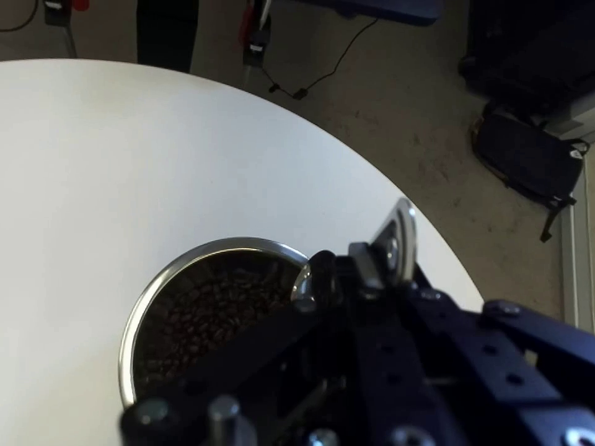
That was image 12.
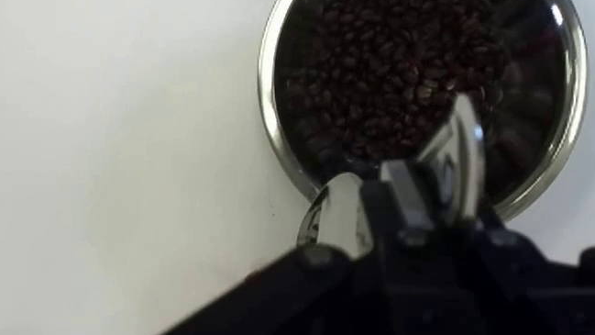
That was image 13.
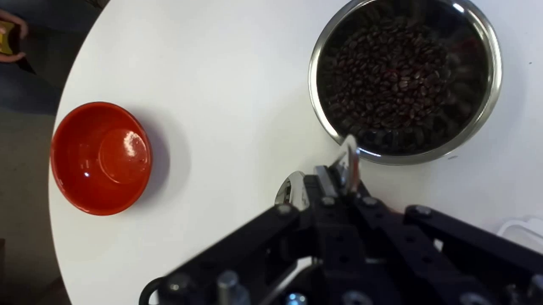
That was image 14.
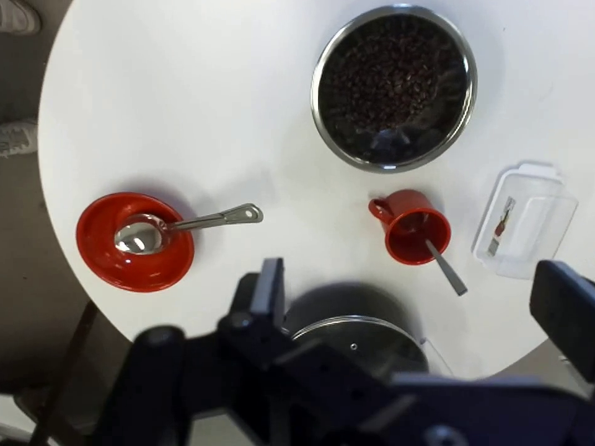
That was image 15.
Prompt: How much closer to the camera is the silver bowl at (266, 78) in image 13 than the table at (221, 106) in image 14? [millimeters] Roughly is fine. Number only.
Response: 62

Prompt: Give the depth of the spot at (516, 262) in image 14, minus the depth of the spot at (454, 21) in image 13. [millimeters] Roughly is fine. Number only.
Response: -348

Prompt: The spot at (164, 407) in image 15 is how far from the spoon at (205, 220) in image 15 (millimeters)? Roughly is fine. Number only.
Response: 530

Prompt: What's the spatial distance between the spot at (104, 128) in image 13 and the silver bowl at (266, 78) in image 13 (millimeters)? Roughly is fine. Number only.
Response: 134

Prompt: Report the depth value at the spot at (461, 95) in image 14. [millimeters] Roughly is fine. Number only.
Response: 367

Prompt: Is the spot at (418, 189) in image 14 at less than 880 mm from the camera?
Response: Yes.

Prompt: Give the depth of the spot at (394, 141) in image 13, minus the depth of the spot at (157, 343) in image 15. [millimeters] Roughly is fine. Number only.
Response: 353

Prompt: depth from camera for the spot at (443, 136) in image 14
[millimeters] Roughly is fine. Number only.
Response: 364

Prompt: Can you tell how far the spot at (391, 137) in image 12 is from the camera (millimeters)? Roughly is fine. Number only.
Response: 1478

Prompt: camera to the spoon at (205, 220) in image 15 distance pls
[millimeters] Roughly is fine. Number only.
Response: 606

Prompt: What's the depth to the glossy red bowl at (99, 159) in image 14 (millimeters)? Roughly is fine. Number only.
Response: 497

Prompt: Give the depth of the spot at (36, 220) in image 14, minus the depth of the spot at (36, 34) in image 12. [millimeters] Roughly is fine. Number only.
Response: 189

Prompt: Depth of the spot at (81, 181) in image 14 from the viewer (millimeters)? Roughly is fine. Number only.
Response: 478

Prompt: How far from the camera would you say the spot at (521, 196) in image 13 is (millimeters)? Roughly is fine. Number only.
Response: 424

